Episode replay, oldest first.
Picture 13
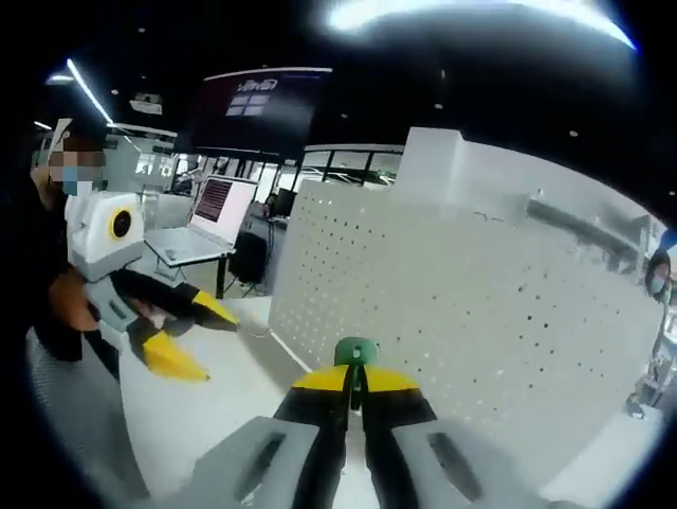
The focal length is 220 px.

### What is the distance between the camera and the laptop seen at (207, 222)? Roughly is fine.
It's 72 cm away.

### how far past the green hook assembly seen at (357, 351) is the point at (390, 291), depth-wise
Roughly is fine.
by 19 cm

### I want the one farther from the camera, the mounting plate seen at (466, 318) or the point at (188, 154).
The point at (188, 154), it's more distant.

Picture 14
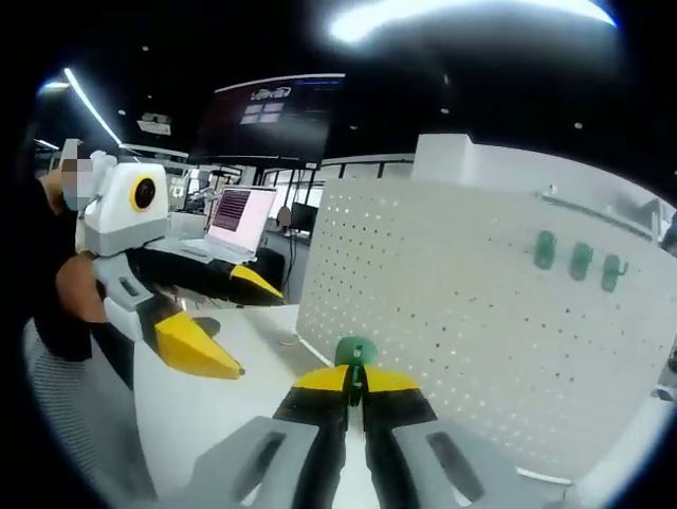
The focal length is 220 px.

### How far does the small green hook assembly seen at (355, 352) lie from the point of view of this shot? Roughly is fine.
12 cm from the camera.

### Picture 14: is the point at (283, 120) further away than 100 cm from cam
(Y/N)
N

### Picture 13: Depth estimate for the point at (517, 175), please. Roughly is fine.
The depth is 197 cm.

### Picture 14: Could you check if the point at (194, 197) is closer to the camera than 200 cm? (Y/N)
N

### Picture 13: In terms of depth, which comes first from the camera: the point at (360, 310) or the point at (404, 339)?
I'd say the point at (404, 339).

